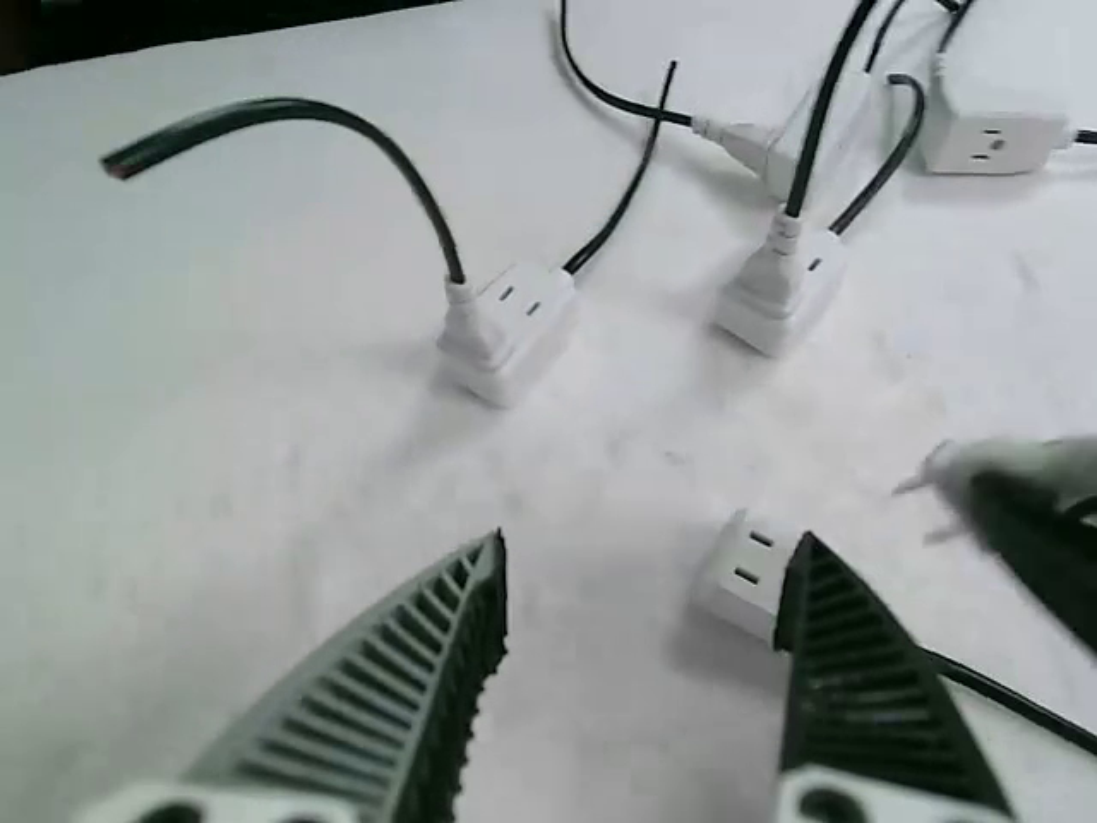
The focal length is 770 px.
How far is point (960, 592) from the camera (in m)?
0.23
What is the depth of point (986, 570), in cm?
23.5
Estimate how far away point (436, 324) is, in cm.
28.7
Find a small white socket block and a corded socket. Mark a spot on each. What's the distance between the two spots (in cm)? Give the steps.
Small white socket block: at (749, 573), depth ≈ 20.9 cm
Corded socket: at (509, 326), depth ≈ 25.9 cm
Difference across the image ≈ 9.9 cm
Depth difference = 25.9 − 20.9 = 5.0 cm
Straight-line distance = √(difference across the image² + depth difference²) = √(9.9² + 5.0²) = 11.1 cm
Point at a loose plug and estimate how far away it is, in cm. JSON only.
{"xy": [1012, 460], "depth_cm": 15.0}
